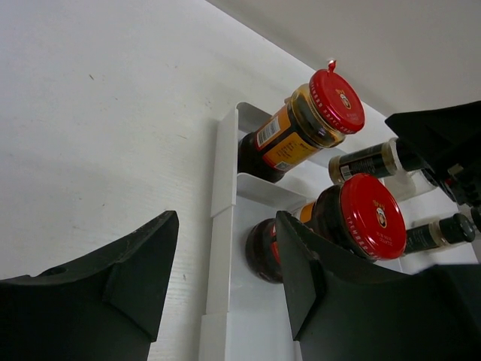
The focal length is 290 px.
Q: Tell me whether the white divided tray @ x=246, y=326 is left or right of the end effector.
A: right
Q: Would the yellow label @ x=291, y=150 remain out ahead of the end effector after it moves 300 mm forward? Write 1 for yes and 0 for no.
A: 0
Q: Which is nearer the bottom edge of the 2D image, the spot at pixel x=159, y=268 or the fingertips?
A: the spot at pixel x=159, y=268
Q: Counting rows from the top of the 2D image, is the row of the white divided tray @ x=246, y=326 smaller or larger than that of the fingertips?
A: larger
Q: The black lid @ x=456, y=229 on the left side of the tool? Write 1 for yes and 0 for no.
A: 0
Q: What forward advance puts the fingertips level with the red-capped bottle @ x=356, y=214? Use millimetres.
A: 28 mm
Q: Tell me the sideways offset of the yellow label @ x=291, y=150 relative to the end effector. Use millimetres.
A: right by 60 mm
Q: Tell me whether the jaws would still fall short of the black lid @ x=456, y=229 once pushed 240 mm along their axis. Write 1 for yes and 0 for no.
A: 0
